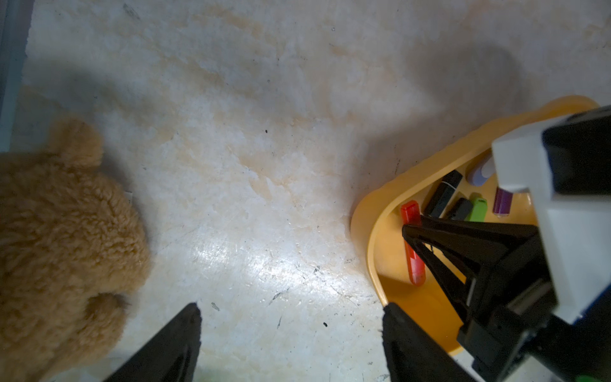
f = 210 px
To line the gripper up with the brown plush bear, it needs to move 0.14 meters to the left.
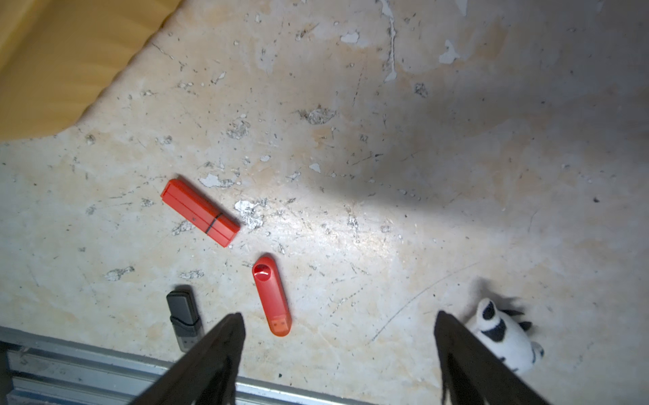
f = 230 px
To line the gripper up with the red flash drive at (264,269), it needs to move 0.05 meters to the left.
